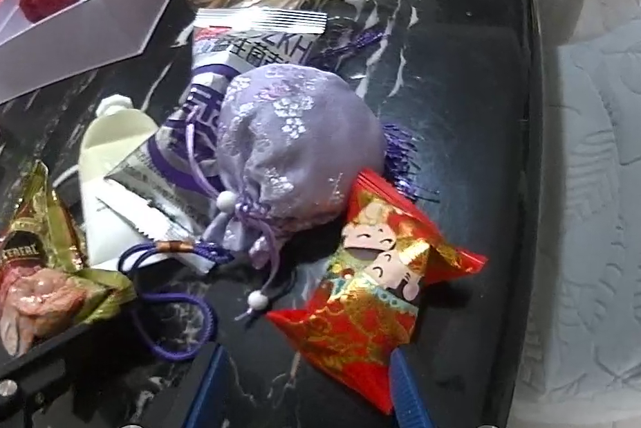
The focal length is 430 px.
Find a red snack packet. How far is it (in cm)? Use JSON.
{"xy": [361, 311], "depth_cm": 12.3}
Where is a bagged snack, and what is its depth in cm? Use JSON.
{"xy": [47, 287], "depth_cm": 15.2}
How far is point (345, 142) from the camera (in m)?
0.146
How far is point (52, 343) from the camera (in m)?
0.128
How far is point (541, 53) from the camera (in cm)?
19.2
